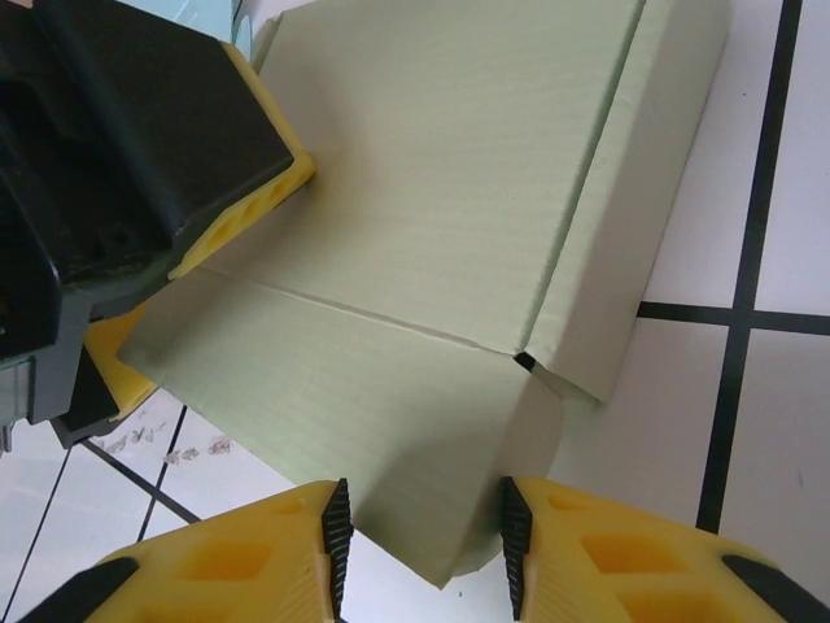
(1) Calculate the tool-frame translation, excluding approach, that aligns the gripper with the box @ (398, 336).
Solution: 0.2 inches to the left; 0.8 inches up
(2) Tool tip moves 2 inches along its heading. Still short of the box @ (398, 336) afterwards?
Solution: No
